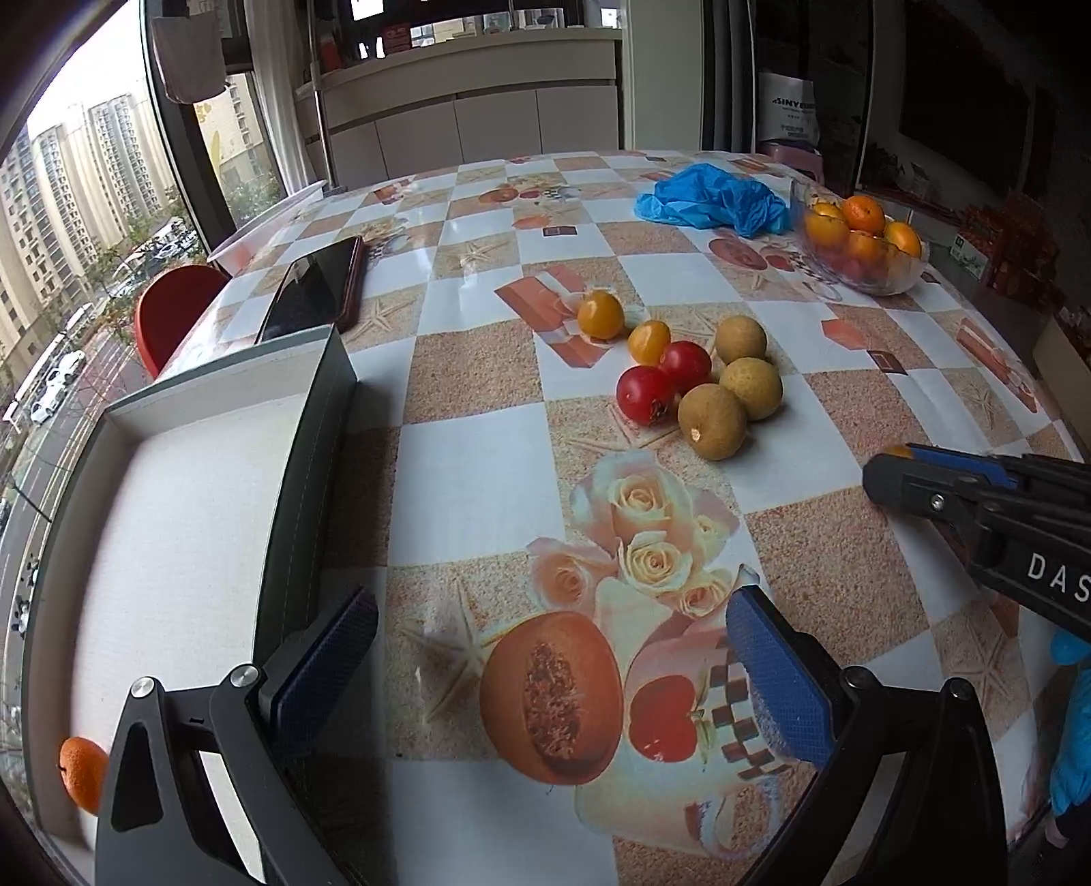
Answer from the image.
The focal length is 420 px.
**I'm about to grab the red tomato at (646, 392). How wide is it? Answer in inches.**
0.9 in.

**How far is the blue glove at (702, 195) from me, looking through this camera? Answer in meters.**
0.275 m.

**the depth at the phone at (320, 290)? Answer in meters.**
0.256 m.

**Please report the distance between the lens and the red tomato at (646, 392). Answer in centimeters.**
15.2 cm.

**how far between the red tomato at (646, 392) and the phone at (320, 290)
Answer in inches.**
9.9 in.

